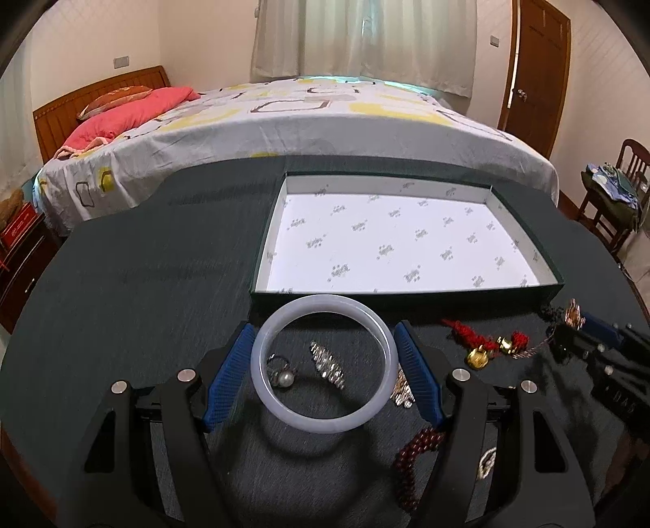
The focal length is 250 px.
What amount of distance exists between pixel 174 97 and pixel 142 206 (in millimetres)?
1175

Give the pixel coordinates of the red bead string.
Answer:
(410, 467)

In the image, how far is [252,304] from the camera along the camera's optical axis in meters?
0.214

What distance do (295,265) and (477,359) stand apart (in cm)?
18.9

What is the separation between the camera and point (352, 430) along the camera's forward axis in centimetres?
14.0

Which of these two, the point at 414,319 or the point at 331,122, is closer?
the point at 414,319

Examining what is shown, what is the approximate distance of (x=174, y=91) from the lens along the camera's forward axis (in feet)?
3.351

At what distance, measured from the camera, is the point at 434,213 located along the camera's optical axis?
0.318 m

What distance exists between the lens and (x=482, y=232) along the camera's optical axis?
292 millimetres

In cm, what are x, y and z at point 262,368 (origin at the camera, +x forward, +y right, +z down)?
(10.4, -2.8, 4.8)

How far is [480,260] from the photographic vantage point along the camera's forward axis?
25.4 cm

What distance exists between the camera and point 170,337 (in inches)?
7.30

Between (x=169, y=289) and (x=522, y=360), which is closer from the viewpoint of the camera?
(x=522, y=360)

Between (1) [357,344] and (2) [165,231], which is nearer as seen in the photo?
(1) [357,344]

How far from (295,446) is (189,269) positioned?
0.205 m

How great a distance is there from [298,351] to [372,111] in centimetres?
55.1

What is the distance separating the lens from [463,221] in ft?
1.007

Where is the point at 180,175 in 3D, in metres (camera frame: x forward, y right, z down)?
(0.464, -0.318, -0.192)
